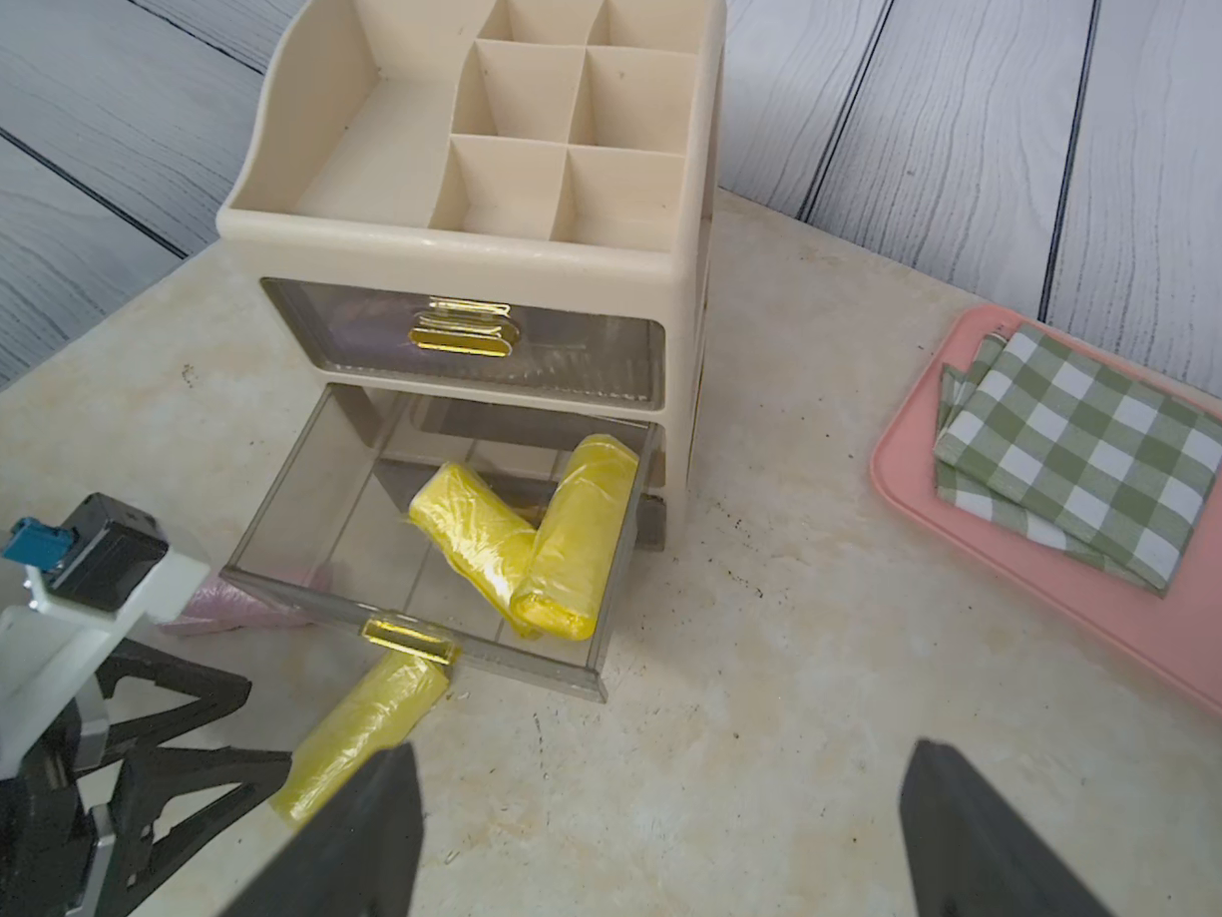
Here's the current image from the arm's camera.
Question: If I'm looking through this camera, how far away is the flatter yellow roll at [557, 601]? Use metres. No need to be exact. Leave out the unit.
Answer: 0.31

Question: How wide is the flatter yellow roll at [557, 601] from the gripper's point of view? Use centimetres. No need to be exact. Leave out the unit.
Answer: 4

